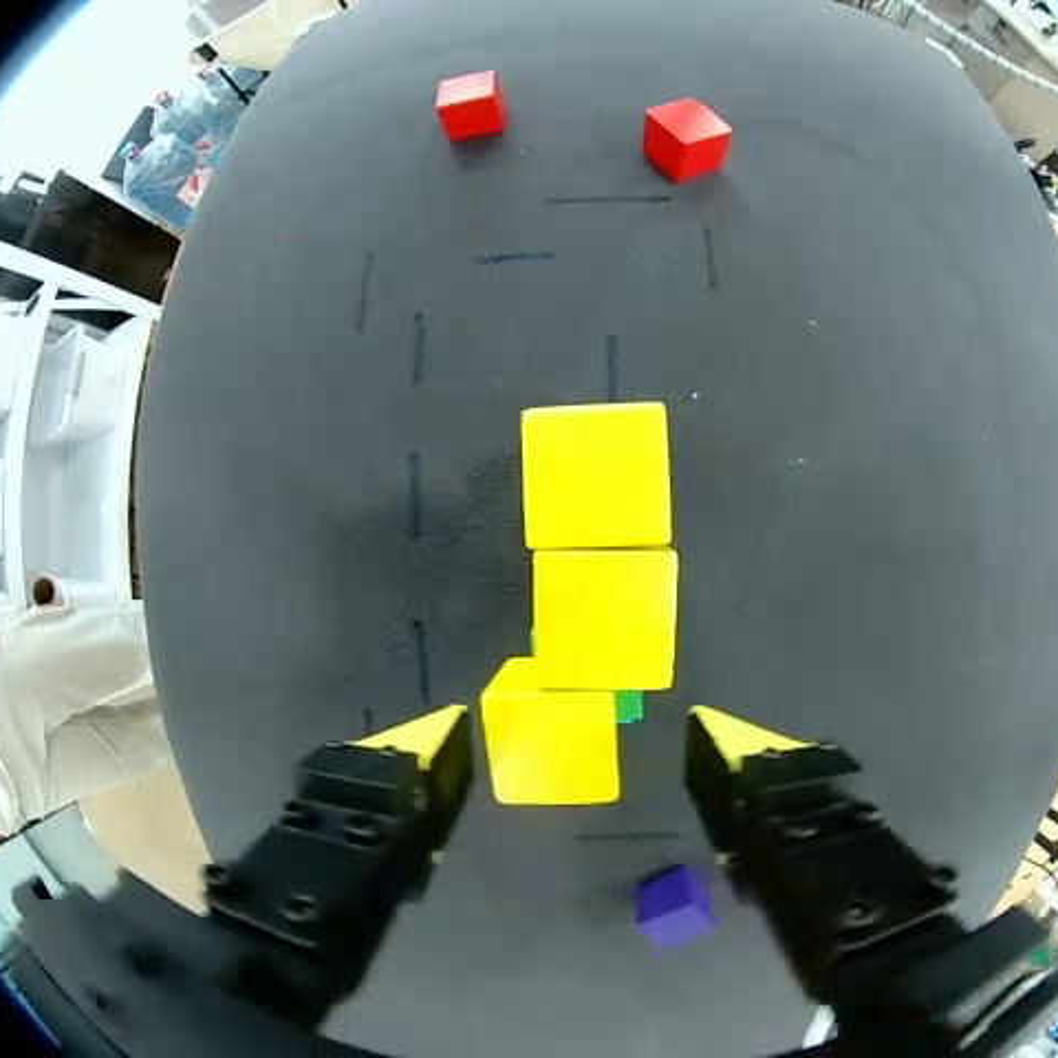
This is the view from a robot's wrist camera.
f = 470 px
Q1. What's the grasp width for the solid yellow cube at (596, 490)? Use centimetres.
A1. 3.0 centimetres

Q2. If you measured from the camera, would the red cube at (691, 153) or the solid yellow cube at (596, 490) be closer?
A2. the solid yellow cube

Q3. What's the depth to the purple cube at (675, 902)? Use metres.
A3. 0.165 metres

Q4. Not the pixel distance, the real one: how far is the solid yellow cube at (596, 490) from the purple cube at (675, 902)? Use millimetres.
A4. 199 millimetres

